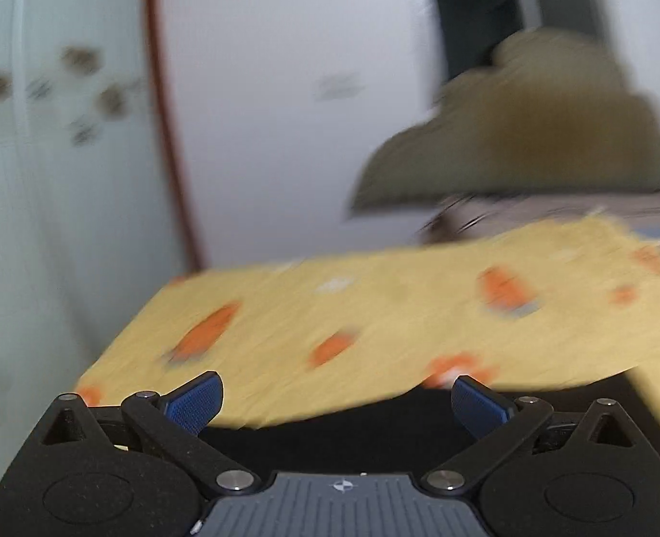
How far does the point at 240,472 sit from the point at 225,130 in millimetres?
1572

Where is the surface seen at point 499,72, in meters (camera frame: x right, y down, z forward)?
(0.700, -0.842, 1.232)

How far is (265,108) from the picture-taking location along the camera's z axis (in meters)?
1.393

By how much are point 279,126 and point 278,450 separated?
1334 millimetres

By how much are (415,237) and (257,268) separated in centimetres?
87.5

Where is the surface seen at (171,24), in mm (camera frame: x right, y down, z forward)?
(-717, -1105, 1228)

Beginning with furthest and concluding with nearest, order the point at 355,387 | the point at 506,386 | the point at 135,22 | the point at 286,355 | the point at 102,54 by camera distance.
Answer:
the point at 135,22
the point at 102,54
the point at 286,355
the point at 355,387
the point at 506,386

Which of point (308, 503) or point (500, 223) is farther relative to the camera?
point (500, 223)

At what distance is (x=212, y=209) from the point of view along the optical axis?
5.148 feet

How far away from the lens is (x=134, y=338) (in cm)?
65.8

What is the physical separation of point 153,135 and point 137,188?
0.962ft

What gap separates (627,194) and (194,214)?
2043 millimetres

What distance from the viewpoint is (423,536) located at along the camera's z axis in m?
0.043

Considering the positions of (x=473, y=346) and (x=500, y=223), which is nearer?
(x=473, y=346)

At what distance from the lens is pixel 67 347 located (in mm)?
738

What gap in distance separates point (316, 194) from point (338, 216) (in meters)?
0.135

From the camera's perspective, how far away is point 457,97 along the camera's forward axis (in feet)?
4.252

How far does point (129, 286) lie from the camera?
1.105 metres

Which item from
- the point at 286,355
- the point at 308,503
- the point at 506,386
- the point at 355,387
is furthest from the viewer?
the point at 286,355

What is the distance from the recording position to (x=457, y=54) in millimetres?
1321

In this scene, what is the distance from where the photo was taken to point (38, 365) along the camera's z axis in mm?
623

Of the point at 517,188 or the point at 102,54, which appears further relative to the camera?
the point at 517,188

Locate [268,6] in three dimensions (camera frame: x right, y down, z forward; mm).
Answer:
(-267, -1117, 1214)
